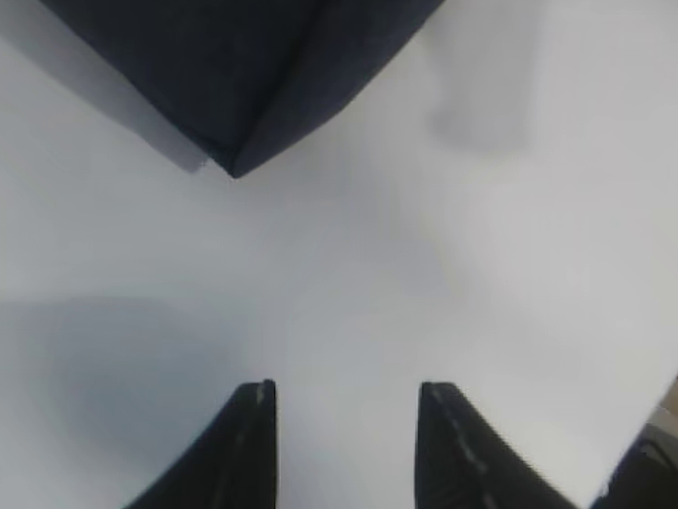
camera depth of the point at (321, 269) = 8.2 inches
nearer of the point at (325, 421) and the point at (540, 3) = the point at (325, 421)
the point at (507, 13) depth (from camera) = 9.1 inches
